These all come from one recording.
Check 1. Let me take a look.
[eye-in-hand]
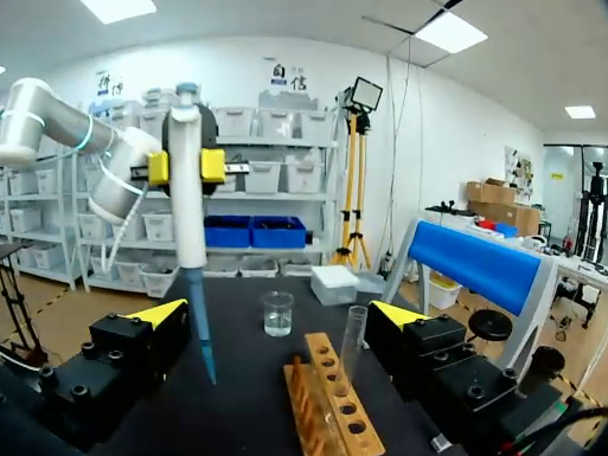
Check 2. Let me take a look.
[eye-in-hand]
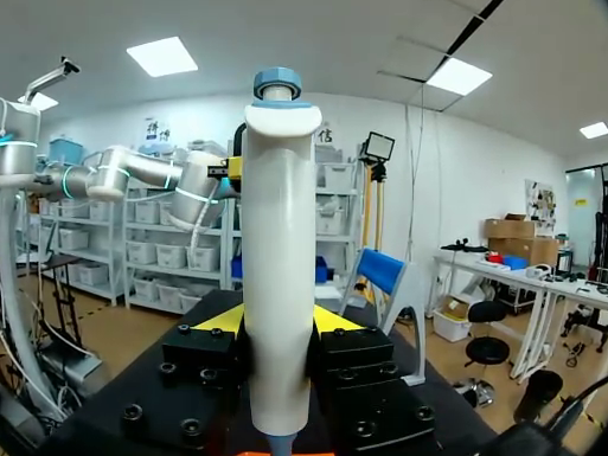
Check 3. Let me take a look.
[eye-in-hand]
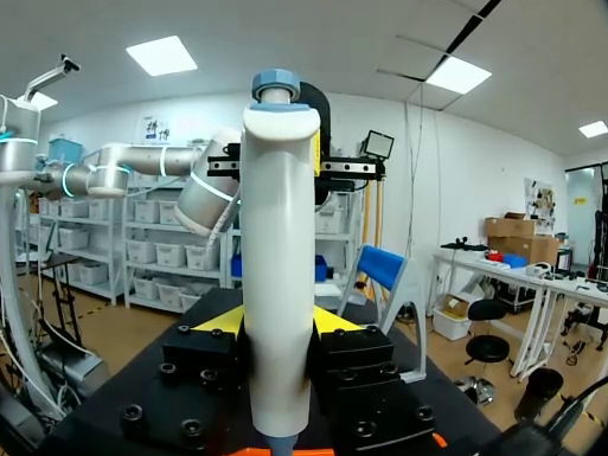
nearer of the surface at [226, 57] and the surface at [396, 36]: The surface at [396, 36].
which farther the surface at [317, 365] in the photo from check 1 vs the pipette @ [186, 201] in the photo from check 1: The surface at [317, 365] in the photo from check 1.
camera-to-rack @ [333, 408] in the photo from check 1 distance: 0.23 m.
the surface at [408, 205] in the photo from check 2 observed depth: 2.80 m.
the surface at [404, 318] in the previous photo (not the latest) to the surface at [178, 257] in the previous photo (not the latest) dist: 2.54 m.
